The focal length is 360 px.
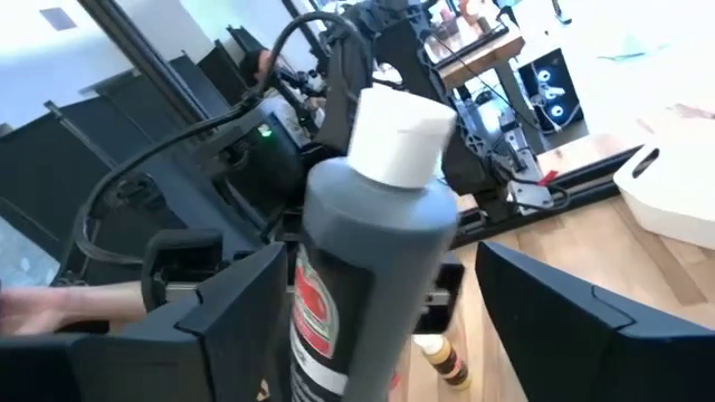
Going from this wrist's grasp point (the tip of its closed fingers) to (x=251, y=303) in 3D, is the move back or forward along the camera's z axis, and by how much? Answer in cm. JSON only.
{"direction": "back", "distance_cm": 3.1}

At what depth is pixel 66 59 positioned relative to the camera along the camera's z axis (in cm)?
292.0

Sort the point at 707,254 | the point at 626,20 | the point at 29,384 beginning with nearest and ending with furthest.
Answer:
the point at 29,384
the point at 707,254
the point at 626,20

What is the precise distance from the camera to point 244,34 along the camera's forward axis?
4.04 metres

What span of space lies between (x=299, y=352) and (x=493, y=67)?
1564 millimetres

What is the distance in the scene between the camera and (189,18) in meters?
3.67

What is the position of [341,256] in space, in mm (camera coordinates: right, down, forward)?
(-4, 17, 107)

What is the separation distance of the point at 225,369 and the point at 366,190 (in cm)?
5.8

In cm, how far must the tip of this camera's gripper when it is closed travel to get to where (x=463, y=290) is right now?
50.4

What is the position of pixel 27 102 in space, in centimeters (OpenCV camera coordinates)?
(-241.4, -70.1, 264.2)

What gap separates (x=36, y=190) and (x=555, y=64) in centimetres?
312.8

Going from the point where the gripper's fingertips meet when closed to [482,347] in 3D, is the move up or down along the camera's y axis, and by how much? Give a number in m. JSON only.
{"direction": "down", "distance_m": 0.180}

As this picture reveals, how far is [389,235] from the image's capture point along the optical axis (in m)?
0.10

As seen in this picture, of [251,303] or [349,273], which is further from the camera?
[349,273]

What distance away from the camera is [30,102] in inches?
104.47

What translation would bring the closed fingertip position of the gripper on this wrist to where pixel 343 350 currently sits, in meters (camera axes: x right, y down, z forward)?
(-0.015, 0.032, 0.010)

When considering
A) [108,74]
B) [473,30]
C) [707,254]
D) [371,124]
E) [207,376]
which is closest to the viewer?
[207,376]

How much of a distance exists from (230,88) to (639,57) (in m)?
3.38

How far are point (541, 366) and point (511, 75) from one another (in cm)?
166.2

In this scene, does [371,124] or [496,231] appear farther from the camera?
[496,231]

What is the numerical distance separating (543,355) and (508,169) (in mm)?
538

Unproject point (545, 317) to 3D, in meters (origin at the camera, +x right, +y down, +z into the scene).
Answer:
(0.040, 0.025, 0.075)

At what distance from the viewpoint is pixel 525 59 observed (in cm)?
203.4

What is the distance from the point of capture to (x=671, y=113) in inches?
23.45

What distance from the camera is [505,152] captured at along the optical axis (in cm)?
61.9

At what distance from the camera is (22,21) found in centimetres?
277.4
